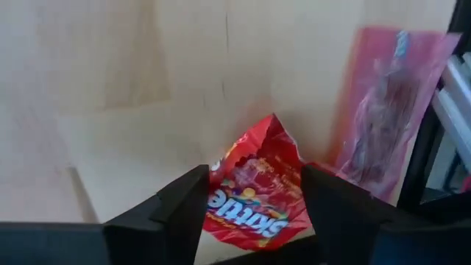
Q: To crop this photo so the pink packet @ column 383, row 110 stays in but the red candy packet @ column 254, row 199 is cut off, which side should I trim from, left or right?
A: Left.
Q: Sliding the pink packet @ column 383, row 110 straight sideways out of the frame, which way is the shorter trip, right or left?
A: Right.
